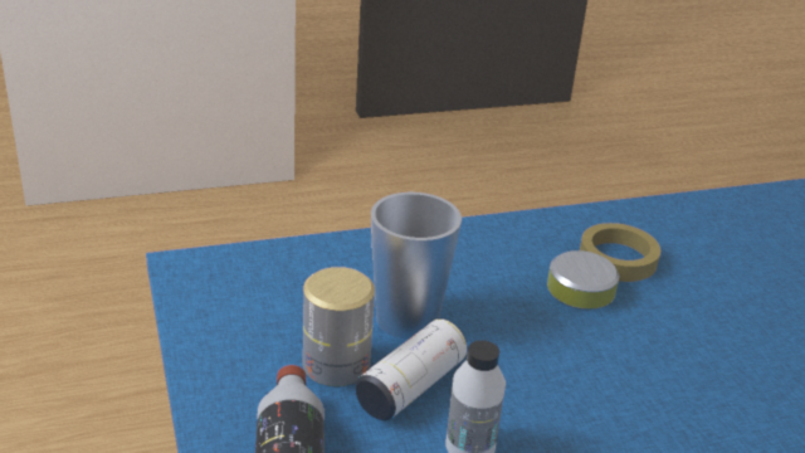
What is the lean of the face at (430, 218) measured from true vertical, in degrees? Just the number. 5
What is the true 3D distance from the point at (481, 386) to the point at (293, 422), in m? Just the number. 0.178
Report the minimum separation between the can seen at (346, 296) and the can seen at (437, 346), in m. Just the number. 0.018
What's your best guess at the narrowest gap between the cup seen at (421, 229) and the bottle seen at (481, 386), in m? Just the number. 0.140
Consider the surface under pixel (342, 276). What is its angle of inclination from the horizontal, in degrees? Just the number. 0
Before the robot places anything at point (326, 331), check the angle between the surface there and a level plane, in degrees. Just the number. 90
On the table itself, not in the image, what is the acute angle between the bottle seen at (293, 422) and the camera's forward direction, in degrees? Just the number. 7
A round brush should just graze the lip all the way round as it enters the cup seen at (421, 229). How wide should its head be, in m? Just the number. 0.091
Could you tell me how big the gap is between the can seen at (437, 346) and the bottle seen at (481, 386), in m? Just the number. 0.046
